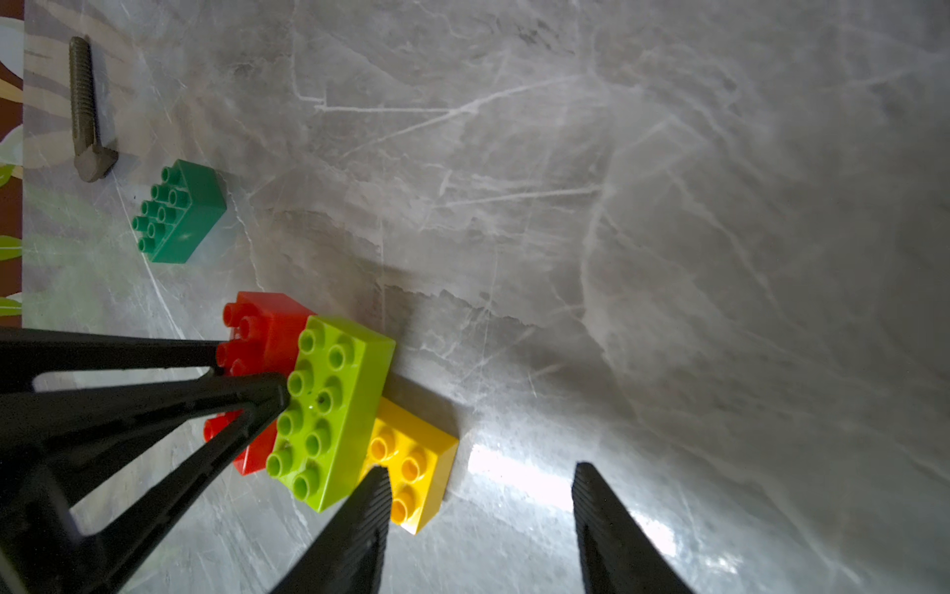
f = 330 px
[request] The yellow brick @ (410, 446) sideways from the fingers: how far? Measure in cm. Positive means right.
[reply] -2.6
[request] pointing line of jaws within 2 cm of the lime green brick @ (334, 384)
Return a boolean.
[reply] False
[request] From the fingertips, how far forward (along the gripper axis) is the yellow brick @ (410, 446)? Measure in cm.
[reply] 3.3
[request] After going 8.8 cm forward, am I still short of the lime green brick @ (334, 384)? Return a boolean.
[reply] False
